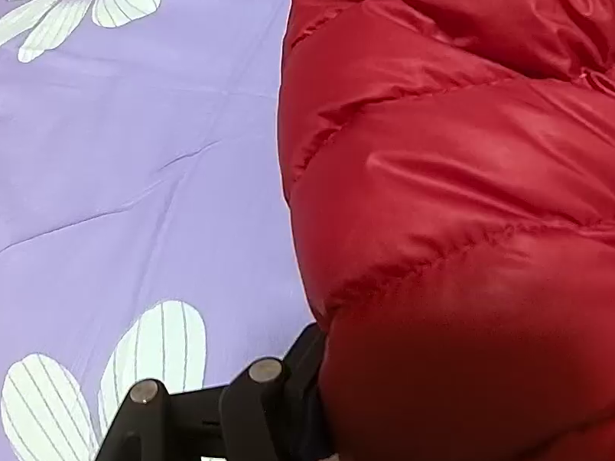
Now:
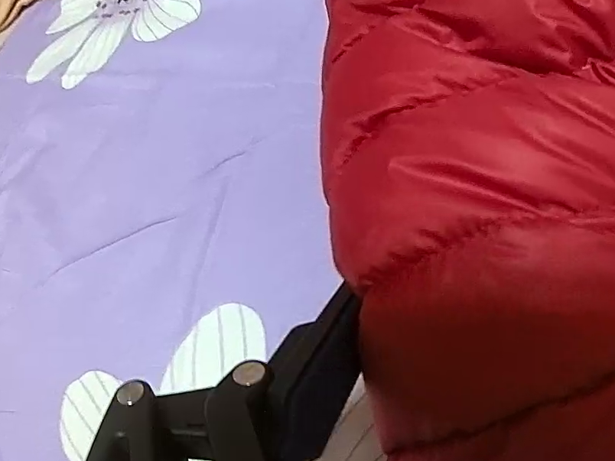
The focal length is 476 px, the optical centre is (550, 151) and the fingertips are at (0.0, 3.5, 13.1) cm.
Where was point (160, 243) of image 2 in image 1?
[113, 231]
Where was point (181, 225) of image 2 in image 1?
[134, 216]
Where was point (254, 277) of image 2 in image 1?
[205, 273]
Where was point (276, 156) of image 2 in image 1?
[229, 159]
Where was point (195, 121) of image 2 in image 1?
[148, 116]
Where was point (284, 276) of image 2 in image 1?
[235, 272]
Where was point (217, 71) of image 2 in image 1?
[172, 70]
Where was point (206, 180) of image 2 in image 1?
[160, 175]
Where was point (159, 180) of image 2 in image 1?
[111, 169]
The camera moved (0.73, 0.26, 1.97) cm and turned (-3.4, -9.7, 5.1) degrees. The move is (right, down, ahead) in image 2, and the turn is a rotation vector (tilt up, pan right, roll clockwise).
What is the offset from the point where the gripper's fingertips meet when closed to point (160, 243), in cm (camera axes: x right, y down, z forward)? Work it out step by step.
Match in image 1: (113, 231)
Lens distortion: too large to triangulate
Depth ≈ 16.0 cm
Right of the camera ≈ -17.9 cm
Down from the camera ≈ 4.2 cm
From the fingertips = (right, down, depth) - fingertips = (-17.9, 4.2, 16.0) - (0.0, 3.5, 13.1) = (-17.9, 0.7, 2.9) cm
Is that point where the fingertips would close? no
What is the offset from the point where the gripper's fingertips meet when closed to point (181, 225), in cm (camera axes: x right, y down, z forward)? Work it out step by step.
Match in image 1: (134, 216)
Lens distortion: too large to triangulate
Depth ≈ 16.9 cm
Right of the camera ≈ -17.1 cm
Down from the camera ≈ 3.4 cm
From the fingertips = (right, down, depth) - fingertips = (-17.1, 3.4, 16.9) - (0.0, 3.5, 13.1) = (-17.1, -0.1, 3.8) cm
Is that point where the fingertips would close? no
